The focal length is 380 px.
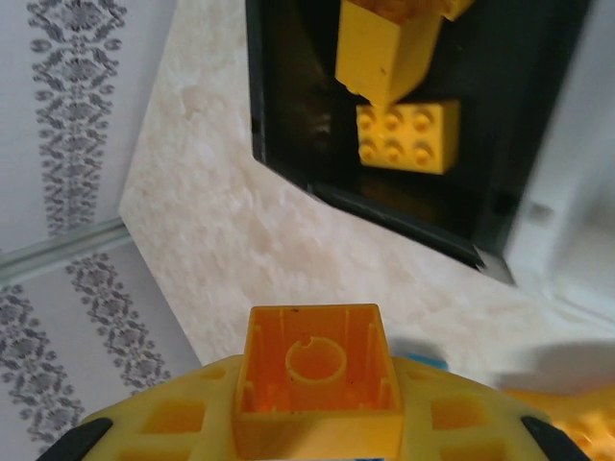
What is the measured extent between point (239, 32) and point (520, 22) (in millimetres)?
194

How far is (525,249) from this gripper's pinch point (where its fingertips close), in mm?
72

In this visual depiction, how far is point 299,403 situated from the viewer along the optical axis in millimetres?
86

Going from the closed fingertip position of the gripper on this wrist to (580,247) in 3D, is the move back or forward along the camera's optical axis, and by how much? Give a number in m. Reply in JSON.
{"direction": "forward", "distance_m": 0.049}

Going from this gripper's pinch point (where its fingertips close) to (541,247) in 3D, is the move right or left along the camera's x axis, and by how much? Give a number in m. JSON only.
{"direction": "right", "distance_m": 0.066}

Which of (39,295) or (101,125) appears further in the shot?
(39,295)

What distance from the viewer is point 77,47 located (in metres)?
0.314

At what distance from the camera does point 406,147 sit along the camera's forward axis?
18.6 centimetres

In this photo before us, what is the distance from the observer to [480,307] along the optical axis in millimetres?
217

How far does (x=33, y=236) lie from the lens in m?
0.571

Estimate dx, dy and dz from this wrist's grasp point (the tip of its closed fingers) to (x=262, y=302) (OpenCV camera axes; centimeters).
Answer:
(-4.8, 3.6, 30.5)

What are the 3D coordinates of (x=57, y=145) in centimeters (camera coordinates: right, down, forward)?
(-27.5, -9.8, 41.1)

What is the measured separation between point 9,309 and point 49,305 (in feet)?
0.169

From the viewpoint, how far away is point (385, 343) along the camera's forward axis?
82 millimetres

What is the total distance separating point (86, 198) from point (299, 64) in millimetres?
501

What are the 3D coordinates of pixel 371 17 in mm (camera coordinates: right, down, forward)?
(27, -91, 157)

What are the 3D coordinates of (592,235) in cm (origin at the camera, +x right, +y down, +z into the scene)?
(11.3, 0.0, 14.8)

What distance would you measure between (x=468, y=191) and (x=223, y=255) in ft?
0.966

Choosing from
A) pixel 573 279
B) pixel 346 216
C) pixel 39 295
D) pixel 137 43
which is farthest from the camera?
pixel 39 295

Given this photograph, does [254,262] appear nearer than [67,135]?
Yes

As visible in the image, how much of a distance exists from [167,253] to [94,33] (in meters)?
0.308

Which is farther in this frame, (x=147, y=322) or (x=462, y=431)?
(x=147, y=322)

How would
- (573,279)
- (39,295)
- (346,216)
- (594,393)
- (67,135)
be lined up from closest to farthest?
(573,279)
(594,393)
(346,216)
(67,135)
(39,295)

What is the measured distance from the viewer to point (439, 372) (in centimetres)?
8.0

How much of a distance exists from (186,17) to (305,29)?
19.7 centimetres

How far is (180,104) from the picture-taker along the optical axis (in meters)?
0.372

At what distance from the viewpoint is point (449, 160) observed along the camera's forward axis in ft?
0.607
